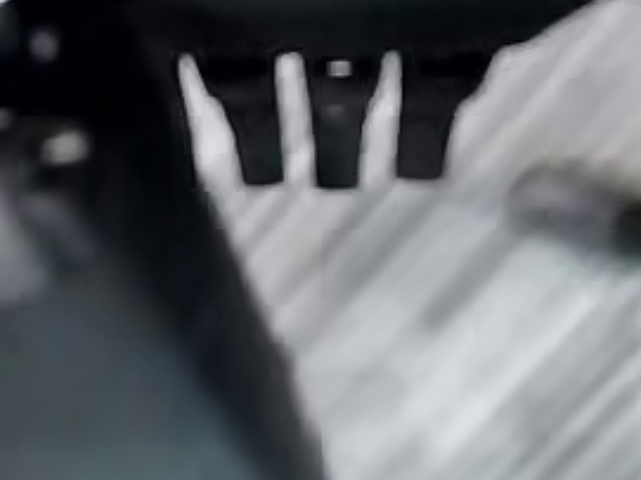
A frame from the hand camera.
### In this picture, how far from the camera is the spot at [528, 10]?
2.8 inches

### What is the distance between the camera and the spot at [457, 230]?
23.8 inches

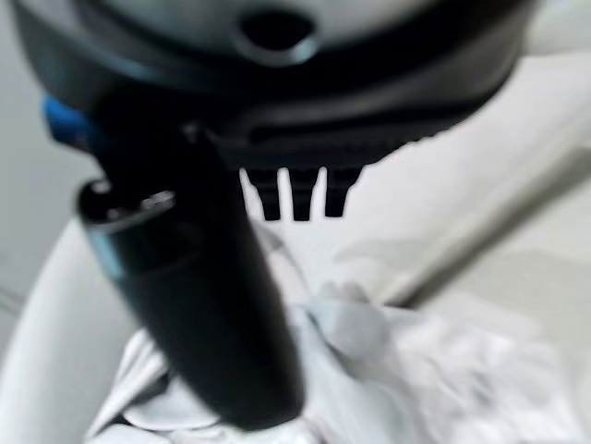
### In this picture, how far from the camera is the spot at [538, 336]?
9.0 inches

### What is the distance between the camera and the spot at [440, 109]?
2.5 inches

